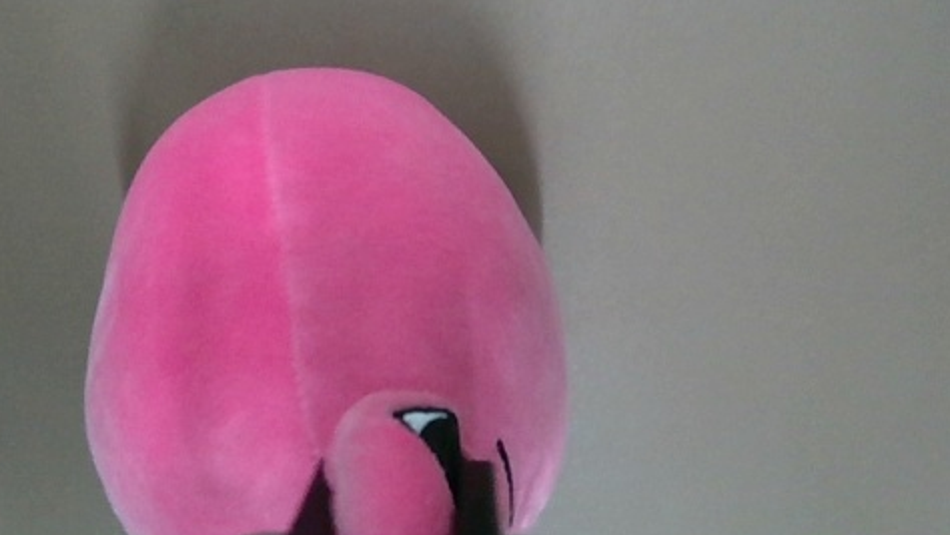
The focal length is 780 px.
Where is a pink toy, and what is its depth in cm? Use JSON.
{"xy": [325, 267], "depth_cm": 20.1}
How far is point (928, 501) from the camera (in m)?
0.356
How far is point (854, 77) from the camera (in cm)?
26.8
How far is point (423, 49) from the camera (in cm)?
25.8
